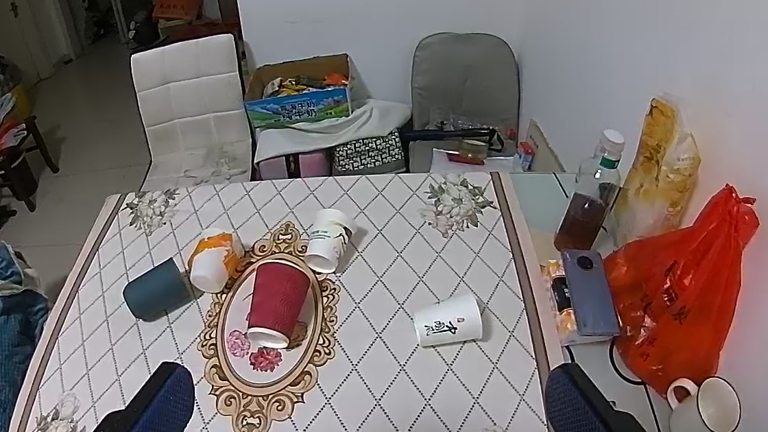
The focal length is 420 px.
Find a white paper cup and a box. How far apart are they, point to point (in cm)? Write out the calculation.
White paper cup: pixel (450, 321), depth ~ 58.4 cm
Box: pixel (317, 105), depth ~ 131.2 cm
Gap across the image ~ 62.9 cm
Depth gap = 131.2 - 58.4 = 72.8 cm
Total distance = sqrt(gap across the image**2 + depth gap**2) = sqrt(62.9**2 + 72.8**2) = 96.2 cm
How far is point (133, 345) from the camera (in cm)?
62.1
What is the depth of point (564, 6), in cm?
96.1
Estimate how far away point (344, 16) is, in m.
1.303
